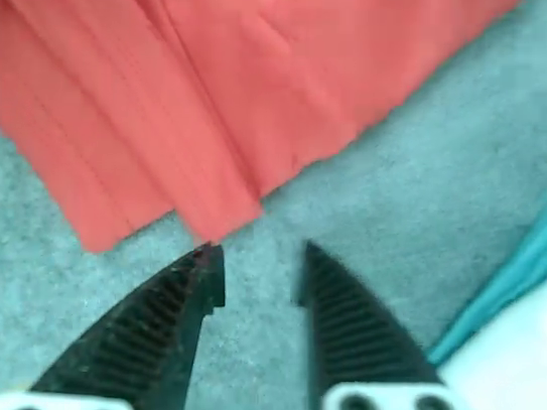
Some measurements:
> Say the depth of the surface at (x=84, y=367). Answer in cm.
8.4
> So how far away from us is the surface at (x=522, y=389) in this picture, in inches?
6.6
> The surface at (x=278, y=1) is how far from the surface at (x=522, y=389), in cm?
15.9
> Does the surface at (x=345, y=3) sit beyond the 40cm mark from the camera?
No.
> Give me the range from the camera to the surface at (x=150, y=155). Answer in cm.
15.8
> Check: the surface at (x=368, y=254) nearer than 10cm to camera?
No.
